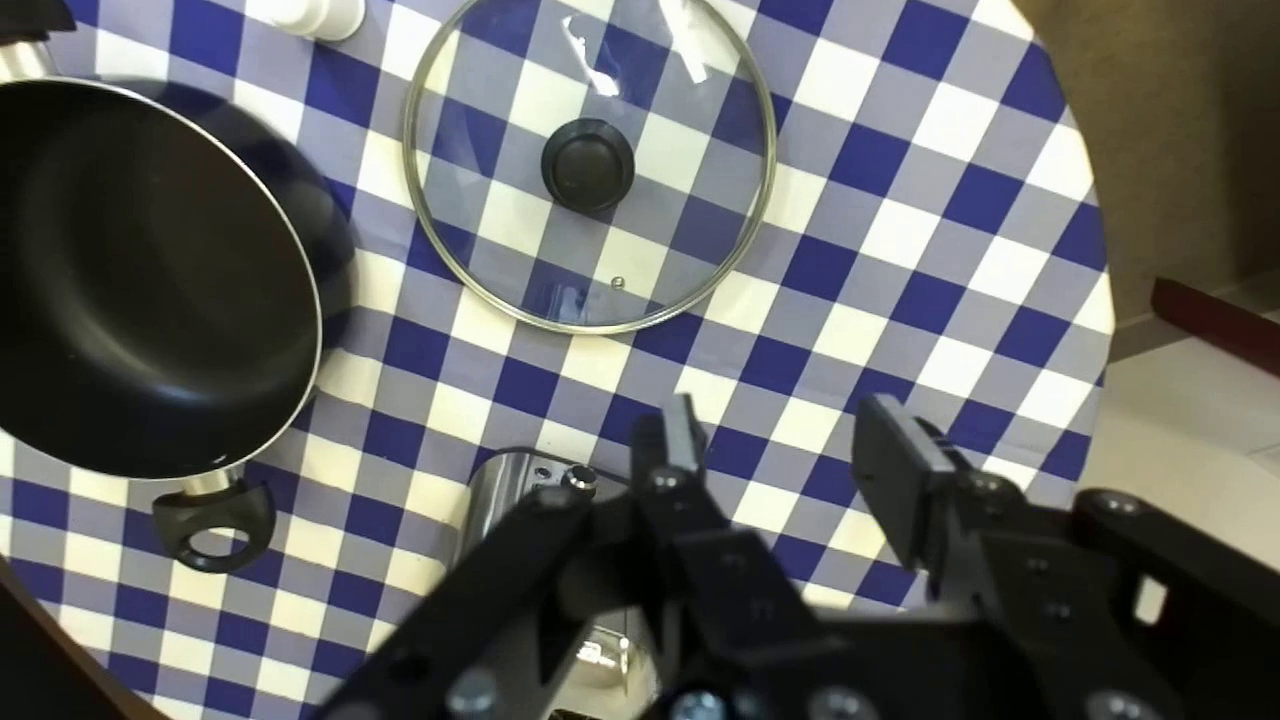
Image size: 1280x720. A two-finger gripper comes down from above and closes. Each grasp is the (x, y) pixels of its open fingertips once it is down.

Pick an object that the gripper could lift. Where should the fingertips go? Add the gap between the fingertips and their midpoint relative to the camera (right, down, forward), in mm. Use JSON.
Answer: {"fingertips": [[536, 129], [642, 192]], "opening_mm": 79, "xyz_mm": [-33, -131, 479]}

